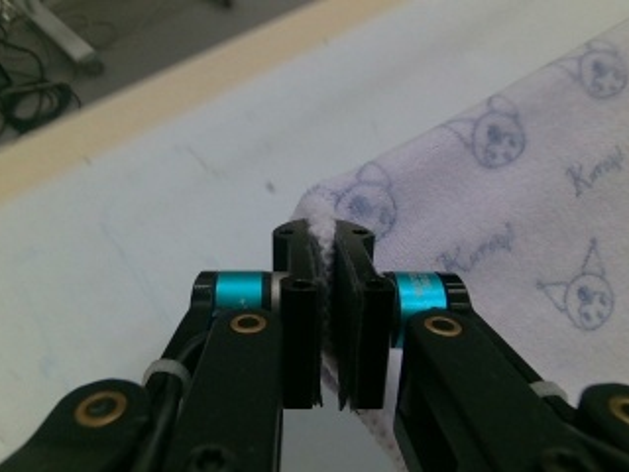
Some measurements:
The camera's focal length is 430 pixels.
> At what distance from the camera does the spot at <525, 69> appear? Answer in a sentence.
Its depth is about 12.6 inches.
> quick check: the spot at <73, 179> or the spot at <311, 433> closer to cam? Answer in a sentence.
I'd say the spot at <311, 433>.
> Give me the range from the camera to the spot at <173, 69>. Tell me briefly.
Around 12.8 inches.
> does the camera sit more than 6.7 inches from the spot at <311, 349>
nope
> Estimate the real-world distance between the spot at <73, 179> and the spot at <65, 327>. Answer in a sentence.
They're about 4.0 inches apart.
> I want to know how far the spot at <278, 221> is from the camera. Answer in a sentence.
It's about 9.5 inches away.
> How much distance separates the camera from the spot at <65, 327>? Tell me briefly.
8.1 inches.
